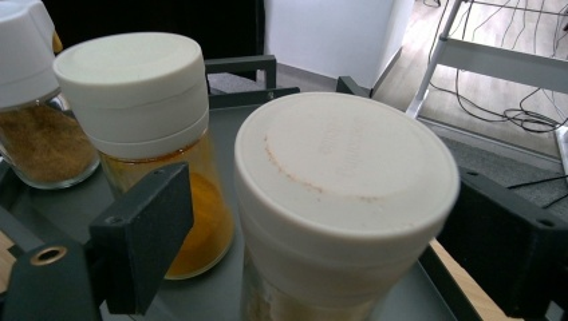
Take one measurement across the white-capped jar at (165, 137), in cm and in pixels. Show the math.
True size: about 12.4 cm
Endpoints: (114, 34), (224, 253)
Apparent size = sqrt((224 - 114)^2 + (253 - 34)^2) = 245 px
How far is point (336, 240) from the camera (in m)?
0.063
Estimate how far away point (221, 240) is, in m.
0.168
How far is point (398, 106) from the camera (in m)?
1.970
